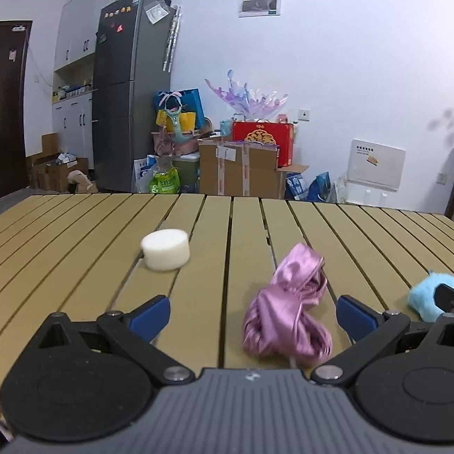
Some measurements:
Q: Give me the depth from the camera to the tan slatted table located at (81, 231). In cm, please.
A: 38.0 centimetres
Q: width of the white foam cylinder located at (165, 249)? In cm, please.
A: 6.0 centimetres
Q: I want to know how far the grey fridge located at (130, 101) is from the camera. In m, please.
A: 1.677 metres
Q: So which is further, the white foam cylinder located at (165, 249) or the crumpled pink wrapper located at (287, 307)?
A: the white foam cylinder
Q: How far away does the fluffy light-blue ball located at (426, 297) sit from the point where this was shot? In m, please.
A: 0.235 metres
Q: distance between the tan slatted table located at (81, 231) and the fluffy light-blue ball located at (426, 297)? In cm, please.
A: 51.5 centimetres
